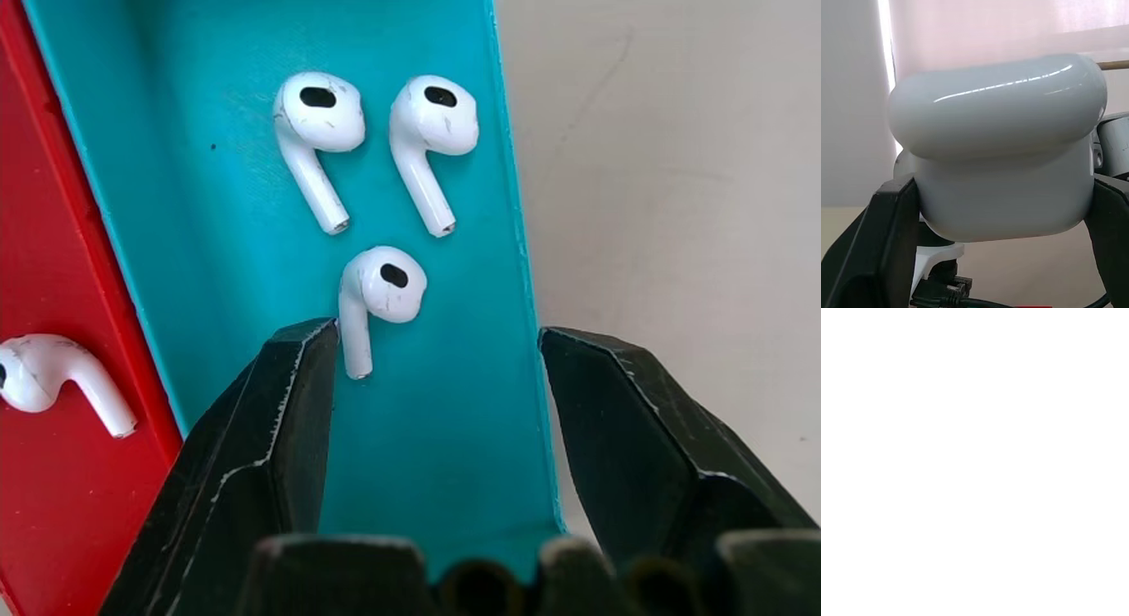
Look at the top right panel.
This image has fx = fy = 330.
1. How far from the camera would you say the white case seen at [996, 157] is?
8.4 cm.
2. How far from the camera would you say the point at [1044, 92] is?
7.3 cm.
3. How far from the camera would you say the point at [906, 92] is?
7.6 cm.
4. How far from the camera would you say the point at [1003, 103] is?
7.3 cm.
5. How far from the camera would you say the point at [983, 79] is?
7.6 cm.
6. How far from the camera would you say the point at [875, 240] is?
6.5 cm.
